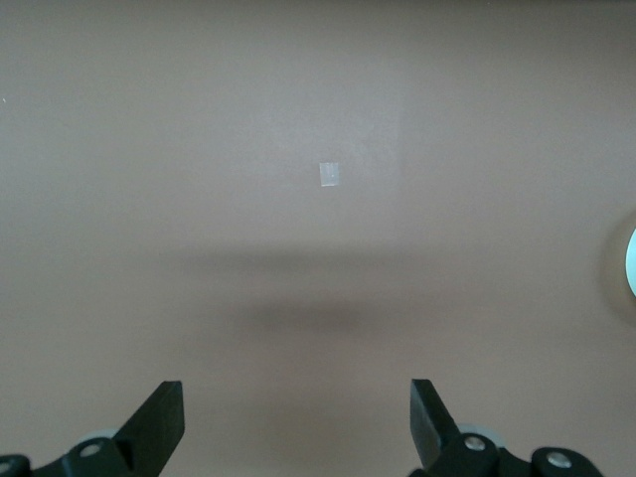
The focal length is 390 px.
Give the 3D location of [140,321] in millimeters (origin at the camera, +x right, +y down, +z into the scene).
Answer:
(-252, 110, 535)

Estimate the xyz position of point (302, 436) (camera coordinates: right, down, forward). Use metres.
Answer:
(-0.027, 0.284, 0.561)

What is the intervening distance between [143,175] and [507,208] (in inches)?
19.08

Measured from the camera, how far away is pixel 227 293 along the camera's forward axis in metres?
0.529

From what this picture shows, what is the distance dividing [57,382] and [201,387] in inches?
8.15

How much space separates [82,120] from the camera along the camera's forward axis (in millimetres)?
490

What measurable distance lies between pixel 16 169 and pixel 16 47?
0.492ft

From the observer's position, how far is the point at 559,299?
536 mm

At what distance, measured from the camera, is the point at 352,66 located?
0.483 meters

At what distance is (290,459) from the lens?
0.568 m

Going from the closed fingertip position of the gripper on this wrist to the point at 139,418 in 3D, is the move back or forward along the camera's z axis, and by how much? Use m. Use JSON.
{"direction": "back", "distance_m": 0.044}

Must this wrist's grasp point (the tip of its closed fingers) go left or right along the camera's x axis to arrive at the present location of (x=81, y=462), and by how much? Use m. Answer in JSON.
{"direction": "left", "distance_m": 0.052}

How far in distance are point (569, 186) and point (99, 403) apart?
72.4 cm

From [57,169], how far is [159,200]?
138mm

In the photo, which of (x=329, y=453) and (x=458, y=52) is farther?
(x=329, y=453)

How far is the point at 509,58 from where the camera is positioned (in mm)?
483

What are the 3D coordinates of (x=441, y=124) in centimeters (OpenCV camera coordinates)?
(15.6, -15.3, 49.6)

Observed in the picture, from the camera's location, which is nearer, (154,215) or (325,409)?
(154,215)

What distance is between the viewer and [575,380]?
1.812 ft

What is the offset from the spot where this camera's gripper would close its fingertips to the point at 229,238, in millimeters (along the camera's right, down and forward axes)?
(-113, -69, 353)

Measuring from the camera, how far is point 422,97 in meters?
0.490

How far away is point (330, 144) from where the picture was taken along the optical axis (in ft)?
1.637

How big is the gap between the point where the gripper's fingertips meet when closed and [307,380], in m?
0.407

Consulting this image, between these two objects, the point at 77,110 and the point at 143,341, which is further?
the point at 143,341
